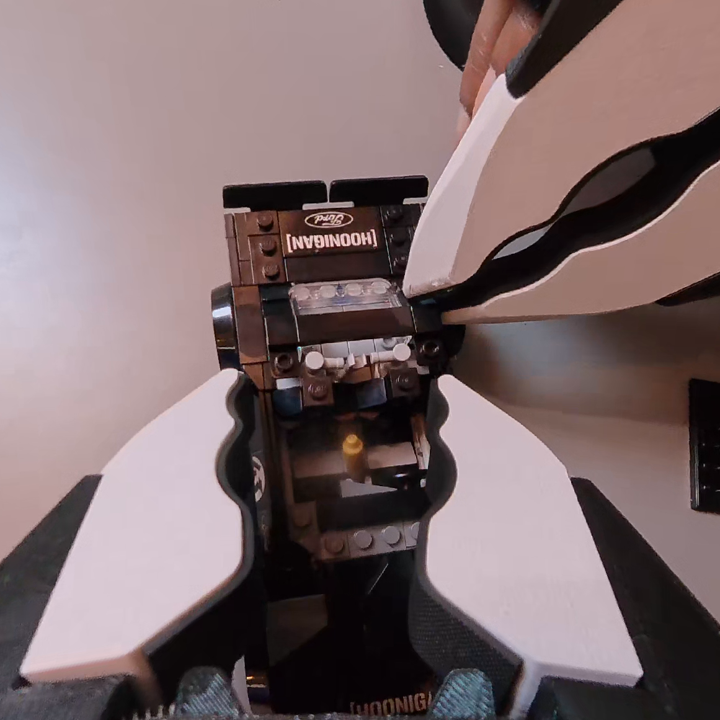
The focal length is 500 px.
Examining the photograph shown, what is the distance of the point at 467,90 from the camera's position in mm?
140

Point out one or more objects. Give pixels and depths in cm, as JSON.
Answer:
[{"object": "black car", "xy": [328, 330], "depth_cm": 14.1}]

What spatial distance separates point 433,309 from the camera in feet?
0.48

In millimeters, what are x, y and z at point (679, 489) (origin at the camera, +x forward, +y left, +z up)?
(178, -114, -48)

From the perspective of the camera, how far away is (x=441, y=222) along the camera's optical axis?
0.12 m

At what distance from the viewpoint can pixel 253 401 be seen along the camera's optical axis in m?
0.13

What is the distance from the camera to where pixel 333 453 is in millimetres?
146

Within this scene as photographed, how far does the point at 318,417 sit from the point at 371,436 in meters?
0.02

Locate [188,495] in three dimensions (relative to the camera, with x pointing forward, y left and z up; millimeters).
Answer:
(83, 30, -24)

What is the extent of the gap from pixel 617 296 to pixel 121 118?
0.18 metres

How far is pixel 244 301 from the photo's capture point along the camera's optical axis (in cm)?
14.4

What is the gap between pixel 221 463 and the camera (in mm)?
91

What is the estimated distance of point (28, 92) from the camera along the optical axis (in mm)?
189

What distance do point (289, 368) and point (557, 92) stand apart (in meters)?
0.09
